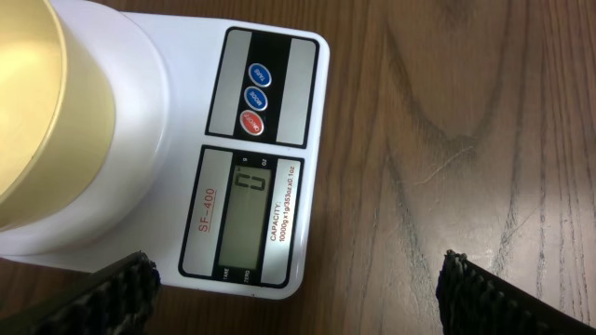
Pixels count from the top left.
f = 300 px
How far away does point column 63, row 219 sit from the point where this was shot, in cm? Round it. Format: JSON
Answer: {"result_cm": 15}
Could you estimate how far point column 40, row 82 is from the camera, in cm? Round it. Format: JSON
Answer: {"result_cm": 16}
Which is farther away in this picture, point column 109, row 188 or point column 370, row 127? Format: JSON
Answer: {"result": "point column 370, row 127"}
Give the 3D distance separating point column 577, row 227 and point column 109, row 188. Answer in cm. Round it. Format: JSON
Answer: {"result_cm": 25}
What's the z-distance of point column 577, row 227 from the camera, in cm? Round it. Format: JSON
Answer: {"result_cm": 16}
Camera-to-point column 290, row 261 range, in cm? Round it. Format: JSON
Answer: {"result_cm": 16}
